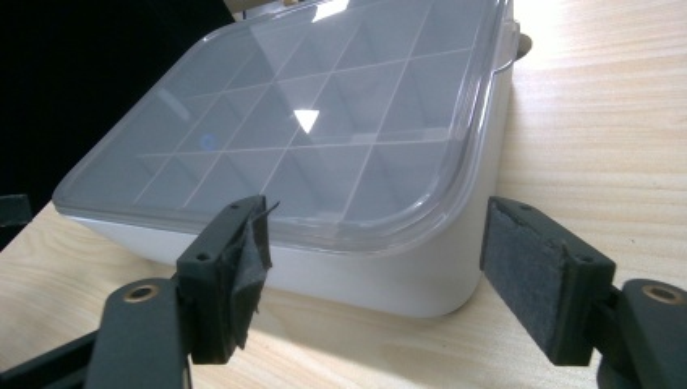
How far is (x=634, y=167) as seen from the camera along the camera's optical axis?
190 mm

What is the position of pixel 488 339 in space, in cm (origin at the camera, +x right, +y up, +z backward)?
(7.0, -7.0, -16.8)

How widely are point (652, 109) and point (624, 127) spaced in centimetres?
1.9

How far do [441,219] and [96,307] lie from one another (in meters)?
0.329

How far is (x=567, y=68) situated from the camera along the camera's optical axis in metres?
0.249

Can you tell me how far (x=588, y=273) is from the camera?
0.066 meters

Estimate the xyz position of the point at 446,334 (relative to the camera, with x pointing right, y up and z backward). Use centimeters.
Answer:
(5.2, -7.1, -17.7)

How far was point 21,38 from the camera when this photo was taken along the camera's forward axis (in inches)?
29.07

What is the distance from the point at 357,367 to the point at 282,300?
0.069 meters

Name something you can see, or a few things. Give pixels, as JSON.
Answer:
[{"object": "lid", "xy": [324, 122]}]

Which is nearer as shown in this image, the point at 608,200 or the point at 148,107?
the point at 608,200

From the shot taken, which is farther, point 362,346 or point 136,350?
point 362,346

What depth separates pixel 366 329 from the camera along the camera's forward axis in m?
0.196

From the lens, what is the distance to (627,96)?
0.216m

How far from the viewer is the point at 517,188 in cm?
21.1

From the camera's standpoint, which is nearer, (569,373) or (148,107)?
(569,373)

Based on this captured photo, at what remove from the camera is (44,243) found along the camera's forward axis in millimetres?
433

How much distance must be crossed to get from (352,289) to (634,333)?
0.135m
